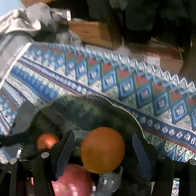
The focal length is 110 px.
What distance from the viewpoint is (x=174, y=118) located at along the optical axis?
0.516 feet

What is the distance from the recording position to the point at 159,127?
0.537ft

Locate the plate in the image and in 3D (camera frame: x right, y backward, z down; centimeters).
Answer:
(89, 110), at (-1.7, -22.0, 2.4)

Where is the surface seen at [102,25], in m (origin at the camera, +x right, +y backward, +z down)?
(0.021, -0.545, -0.405)

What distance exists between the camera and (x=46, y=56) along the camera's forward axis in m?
0.30

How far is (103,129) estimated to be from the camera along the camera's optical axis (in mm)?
149

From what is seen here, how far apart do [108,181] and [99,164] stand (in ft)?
0.19

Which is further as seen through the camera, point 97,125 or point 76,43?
point 76,43

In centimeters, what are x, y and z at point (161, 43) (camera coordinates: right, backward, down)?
(35.3, -52.1, -30.9)

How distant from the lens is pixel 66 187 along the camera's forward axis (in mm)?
107

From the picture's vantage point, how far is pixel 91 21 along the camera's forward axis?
0.60 m

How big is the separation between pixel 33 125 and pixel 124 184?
0.23 metres

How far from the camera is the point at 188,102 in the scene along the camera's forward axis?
0.502 ft

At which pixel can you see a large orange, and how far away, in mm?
(103,149), 129 mm

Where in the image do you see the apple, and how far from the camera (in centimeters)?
[72,186], 10.8 centimeters

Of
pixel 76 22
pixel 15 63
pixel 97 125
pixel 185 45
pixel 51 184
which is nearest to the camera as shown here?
pixel 51 184

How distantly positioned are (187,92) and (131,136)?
0.13 m

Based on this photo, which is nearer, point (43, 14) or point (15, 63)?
point (15, 63)

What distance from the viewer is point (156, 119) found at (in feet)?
0.56

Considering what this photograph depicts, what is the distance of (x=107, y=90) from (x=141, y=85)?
0.06 metres
